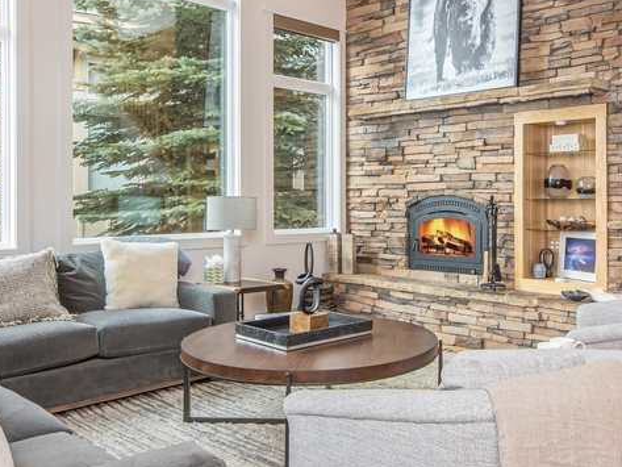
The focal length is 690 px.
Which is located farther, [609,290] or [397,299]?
[397,299]

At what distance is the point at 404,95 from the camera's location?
5985 mm

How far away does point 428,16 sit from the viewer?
18.9 feet

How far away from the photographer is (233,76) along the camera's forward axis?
570 centimetres

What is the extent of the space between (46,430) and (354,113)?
15.1ft

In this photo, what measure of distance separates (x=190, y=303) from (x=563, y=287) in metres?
2.65

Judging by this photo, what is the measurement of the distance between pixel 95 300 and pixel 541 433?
140 inches

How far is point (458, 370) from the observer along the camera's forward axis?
167 cm

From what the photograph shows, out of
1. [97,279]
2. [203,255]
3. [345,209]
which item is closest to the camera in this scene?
[97,279]

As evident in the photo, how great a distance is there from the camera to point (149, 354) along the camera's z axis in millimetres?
4127

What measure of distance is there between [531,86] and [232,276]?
264cm

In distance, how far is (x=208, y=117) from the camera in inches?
221

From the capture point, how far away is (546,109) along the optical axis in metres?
4.99

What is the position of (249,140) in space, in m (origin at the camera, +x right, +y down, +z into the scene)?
(-0.49, -0.78, 5.78)

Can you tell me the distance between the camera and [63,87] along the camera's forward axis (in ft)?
15.6

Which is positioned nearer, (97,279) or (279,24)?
(97,279)

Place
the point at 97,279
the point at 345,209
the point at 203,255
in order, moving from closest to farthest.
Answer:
the point at 97,279 → the point at 203,255 → the point at 345,209

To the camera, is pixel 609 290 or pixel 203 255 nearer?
pixel 609 290

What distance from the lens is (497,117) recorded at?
5296mm

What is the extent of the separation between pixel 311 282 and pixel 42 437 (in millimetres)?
1800

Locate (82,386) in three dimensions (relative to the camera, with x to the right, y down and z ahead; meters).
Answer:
(-1.19, 0.80, 3.85)

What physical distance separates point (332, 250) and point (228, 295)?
6.88 feet

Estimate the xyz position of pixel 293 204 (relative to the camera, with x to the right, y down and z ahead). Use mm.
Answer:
(-135, -268, 6267)
